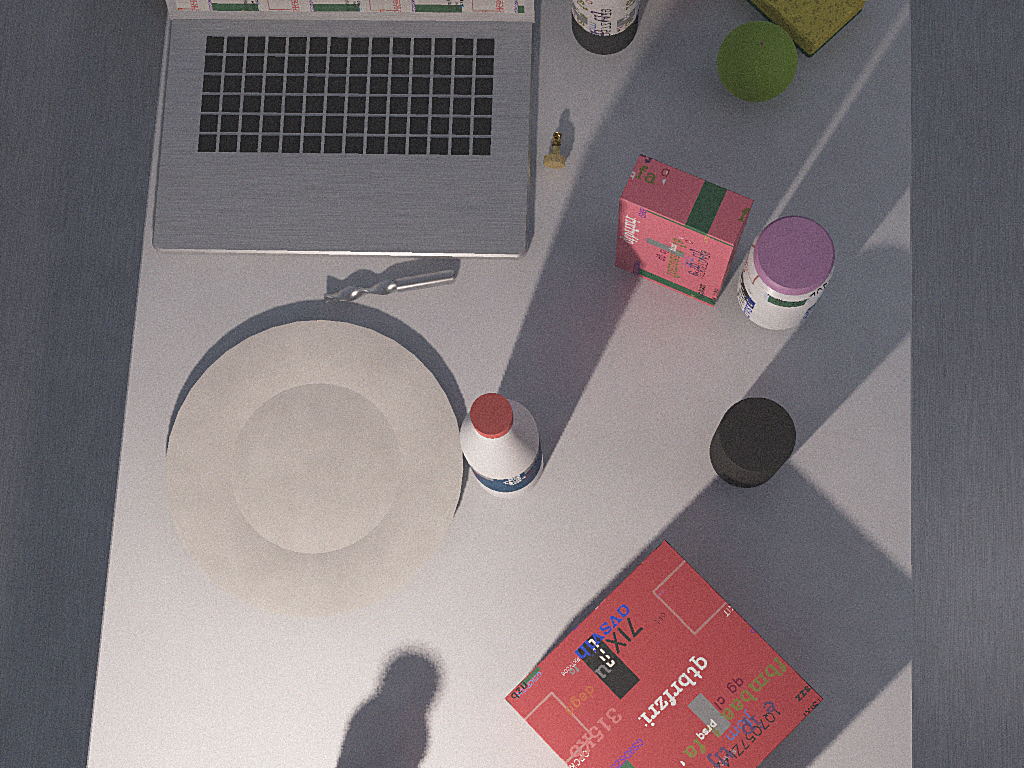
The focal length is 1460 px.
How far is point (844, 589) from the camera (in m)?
1.217
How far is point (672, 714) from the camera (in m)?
1.125
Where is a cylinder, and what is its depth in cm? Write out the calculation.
Pixel: (752, 442)
Opposite edges: (718, 426), (786, 460)
Size in pixels = sqrt((786 - 718)^2 + (460 - 426)^2) = 76 px
Real size ≈ 5.9 cm
Distance from the camera = focal length * real size / size in pixels = 1460 * 5.9 / 76 = 113.3 cm
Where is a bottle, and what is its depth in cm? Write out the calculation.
Pixel: (502, 446)
Opposite edges: (468, 462), (536, 428)
Size in pixels = sqrt((536 - 468)^2 + (462 - 428)^2) = 76 px
Real size ≈ 5.7 cm
Distance from the camera = focal length * real size / size in pixels = 1460 * 5.7 / 76 = 109.5 cm
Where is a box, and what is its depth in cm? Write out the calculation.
Pixel: (679, 229)
Opposite edges: (619, 206), (734, 254)
Size in pixels = sqrt((734 - 619)^2 + (254 - 206)^2) = 125 px
Real size ≈ 9.5 cm
Distance from the camera = focal length * real size / size in pixels = 1460 * 9.5 / 125 = 111.0 cm
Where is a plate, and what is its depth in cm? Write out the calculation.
Pixel: (314, 468)
Opposite edges: (247, 602), (381, 334)
Size in pixels = sqrt((381 - 247)^2 + (602 - 334)^2) = 300 px
Real size ≈ 25.3 cm
Distance from the camera = focal length * real size / size in pixels = 1460 * 25.3 / 300 = 123.1 cm
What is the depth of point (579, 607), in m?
1.225
